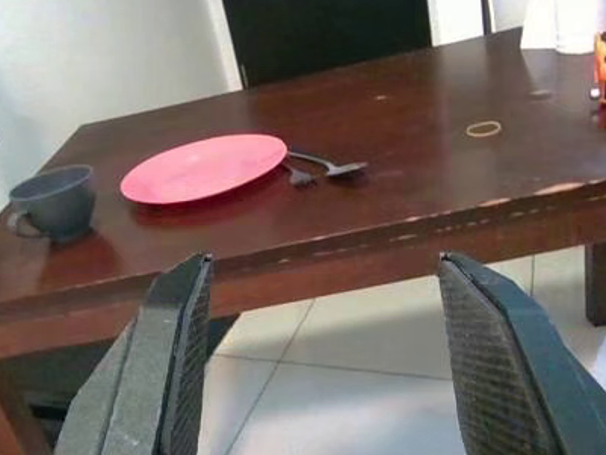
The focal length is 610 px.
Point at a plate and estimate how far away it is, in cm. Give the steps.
Pixel: (209, 167)
Edges: (121, 189), (286, 148)
Apparent size = √((286 - 121)² + (189 - 148)²) = 170 px
Real size ≈ 20.8 cm
Depth = focal length · real size / apparent size = 610 · 20.8 / 170 = 74.6 cm
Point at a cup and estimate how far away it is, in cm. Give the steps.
Pixel: (52, 201)
Edges: (12, 204), (92, 204)
Apparent size = 92 - 12 = 80 px
Real size ≈ 8.2 cm
Depth = focal length · real size / apparent size = 610 · 8.2 / 80 = 62.5 cm
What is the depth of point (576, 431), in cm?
6.8
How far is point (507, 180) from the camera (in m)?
0.56
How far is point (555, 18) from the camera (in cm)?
91.1
